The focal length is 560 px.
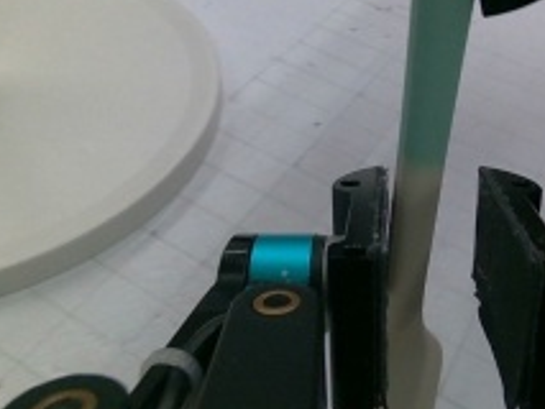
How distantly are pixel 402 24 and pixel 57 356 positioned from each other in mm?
240

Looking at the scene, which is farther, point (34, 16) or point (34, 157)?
point (34, 16)

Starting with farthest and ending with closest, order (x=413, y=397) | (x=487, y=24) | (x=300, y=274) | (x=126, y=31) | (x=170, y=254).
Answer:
(x=487, y=24)
(x=126, y=31)
(x=170, y=254)
(x=413, y=397)
(x=300, y=274)

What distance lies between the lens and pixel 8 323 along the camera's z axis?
0.647 ft

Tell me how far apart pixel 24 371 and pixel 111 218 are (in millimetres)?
55

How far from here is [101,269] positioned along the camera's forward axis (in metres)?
0.21

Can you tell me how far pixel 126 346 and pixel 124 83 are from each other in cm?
12.0

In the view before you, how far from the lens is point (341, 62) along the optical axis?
0.942 ft

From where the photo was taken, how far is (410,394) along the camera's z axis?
0.17 m

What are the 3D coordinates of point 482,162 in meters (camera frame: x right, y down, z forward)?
(0.096, -0.019, 0.242)

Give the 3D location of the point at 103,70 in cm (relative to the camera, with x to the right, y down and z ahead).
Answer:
(-7.3, -6.0, 26.1)

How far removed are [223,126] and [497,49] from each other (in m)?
0.16

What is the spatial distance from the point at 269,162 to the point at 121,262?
7.2 cm

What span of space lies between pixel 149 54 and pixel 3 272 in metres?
0.12

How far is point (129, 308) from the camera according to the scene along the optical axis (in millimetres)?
200

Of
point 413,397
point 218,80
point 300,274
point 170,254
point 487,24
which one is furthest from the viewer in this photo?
point 487,24

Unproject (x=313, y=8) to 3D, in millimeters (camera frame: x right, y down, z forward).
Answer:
(24, -113, 318)

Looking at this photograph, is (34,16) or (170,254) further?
(34,16)

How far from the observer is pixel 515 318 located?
0.08m

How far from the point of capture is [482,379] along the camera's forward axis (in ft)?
0.59

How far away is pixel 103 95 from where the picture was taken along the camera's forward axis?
0.25m

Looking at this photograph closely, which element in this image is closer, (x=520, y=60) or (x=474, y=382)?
(x=474, y=382)

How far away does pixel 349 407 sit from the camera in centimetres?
8.1
